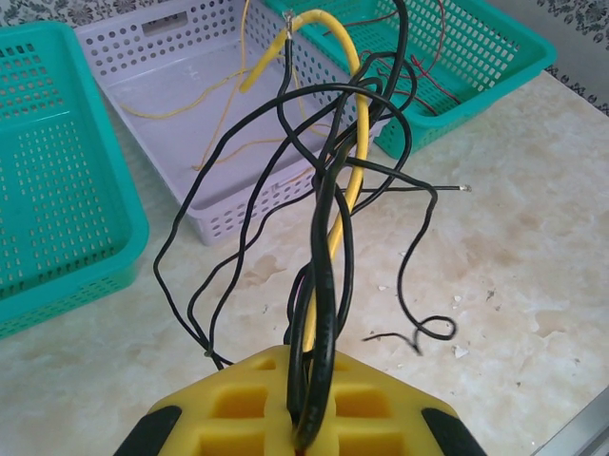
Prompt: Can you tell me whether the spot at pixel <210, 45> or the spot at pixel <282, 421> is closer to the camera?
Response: The spot at pixel <282, 421>.

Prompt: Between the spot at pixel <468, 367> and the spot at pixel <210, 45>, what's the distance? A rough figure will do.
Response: 563 millimetres.

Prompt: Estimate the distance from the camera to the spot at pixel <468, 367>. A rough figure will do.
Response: 364 millimetres.

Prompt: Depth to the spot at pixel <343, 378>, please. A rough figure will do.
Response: 74 millimetres.

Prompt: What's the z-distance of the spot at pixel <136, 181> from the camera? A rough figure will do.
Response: 452 millimetres.

